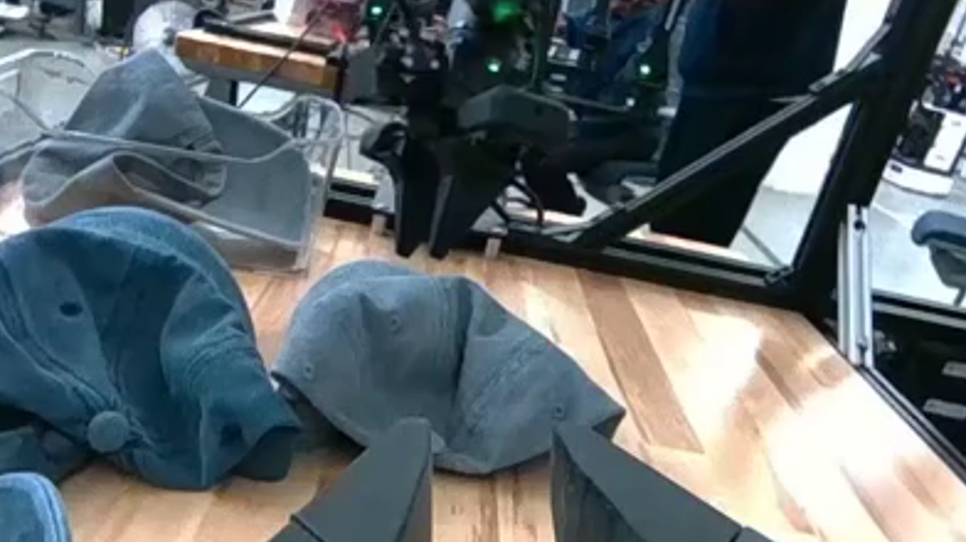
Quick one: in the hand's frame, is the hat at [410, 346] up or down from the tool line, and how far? 9.9 cm down.
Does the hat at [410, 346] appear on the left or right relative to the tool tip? Left.
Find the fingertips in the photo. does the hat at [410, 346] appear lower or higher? Higher.
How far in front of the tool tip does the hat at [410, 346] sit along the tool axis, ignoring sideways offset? 29.8 cm.
